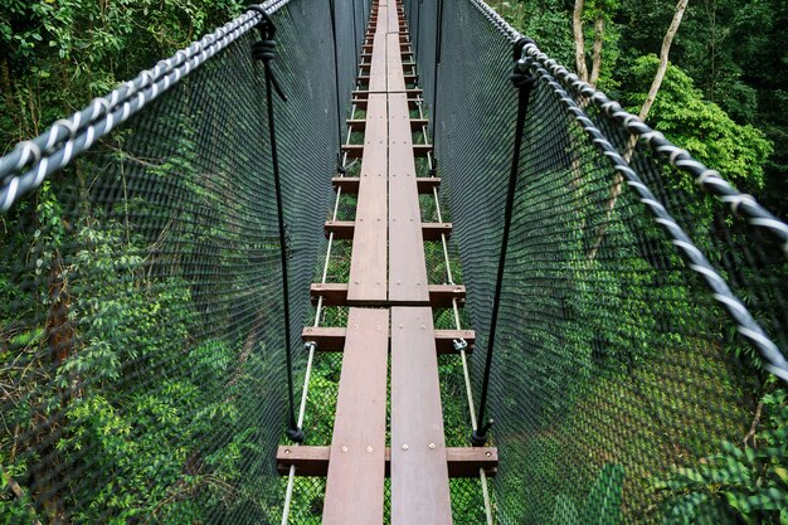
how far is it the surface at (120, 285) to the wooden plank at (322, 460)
0.73 m
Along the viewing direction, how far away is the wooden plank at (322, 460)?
1.58 m
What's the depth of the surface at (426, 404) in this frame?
1.66 m
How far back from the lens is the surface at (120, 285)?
1.19 m
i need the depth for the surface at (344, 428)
1.62 m
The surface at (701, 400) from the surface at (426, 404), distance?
0.80 m
